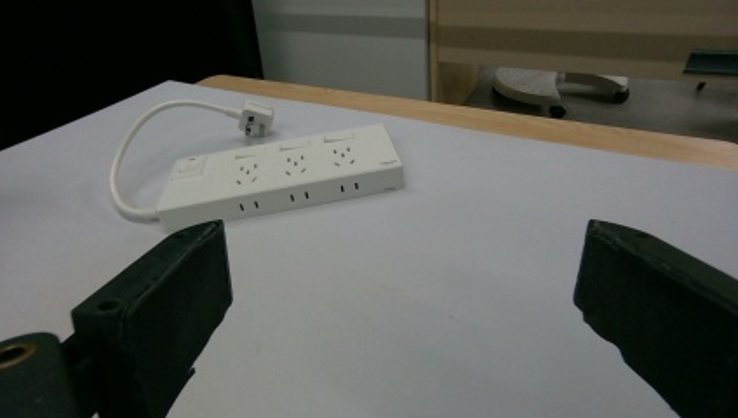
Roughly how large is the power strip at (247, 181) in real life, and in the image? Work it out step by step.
Actual size ~ 21.0 cm
Endpoints: (161, 197), (398, 155)
Apparent size = sqrt((398 - 161)**2 + (197 - 155)**2) = 241 px
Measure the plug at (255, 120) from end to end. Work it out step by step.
Actual size ~ 3.8 cm
Endpoints: (251, 137), (259, 105)
Apparent size = sqrt((259 - 251)**2 + (137 - 105)**2) = 33 px
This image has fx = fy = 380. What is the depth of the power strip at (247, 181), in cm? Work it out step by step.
Depth = focal length * actual size / apparent size = 380 * 21.0 / 241 = 33.1 cm
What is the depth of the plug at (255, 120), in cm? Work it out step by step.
Depth = focal length * actual size / apparent size = 380 * 3.8 / 33 = 43.8 cm
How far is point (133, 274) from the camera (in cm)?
6.8
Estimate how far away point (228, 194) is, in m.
0.319
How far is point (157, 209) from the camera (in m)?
0.315
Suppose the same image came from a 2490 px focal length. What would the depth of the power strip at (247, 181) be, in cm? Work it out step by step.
Depth = focal length * actual size / apparent size = 2490 * 21.0 / 241 = 217.0 cm
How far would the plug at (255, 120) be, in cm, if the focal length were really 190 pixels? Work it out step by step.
Depth = focal length * actual size / apparent size = 190 * 3.8 / 33 = 21.9 cm
